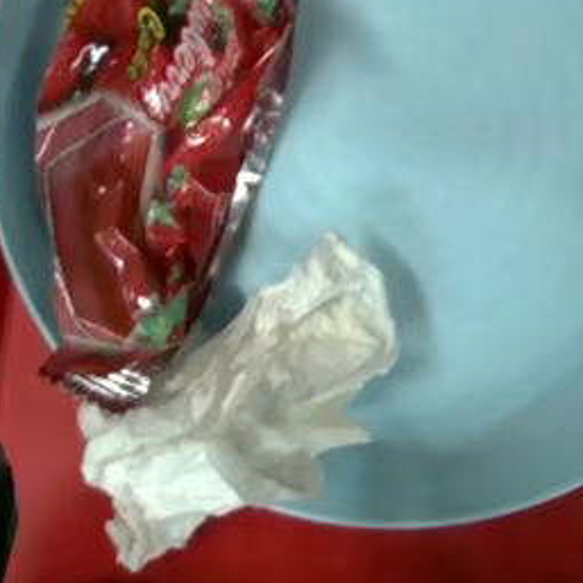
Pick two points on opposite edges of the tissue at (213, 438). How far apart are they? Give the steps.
Physical span ≈ 8.0 cm
Edge pixels: (114, 508), (390, 317)
Span in the image = √((390 - 114)² + (508 - 317)²) = 336 px
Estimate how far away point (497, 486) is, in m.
0.172
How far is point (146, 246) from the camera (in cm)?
16.8
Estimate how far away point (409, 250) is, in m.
0.183
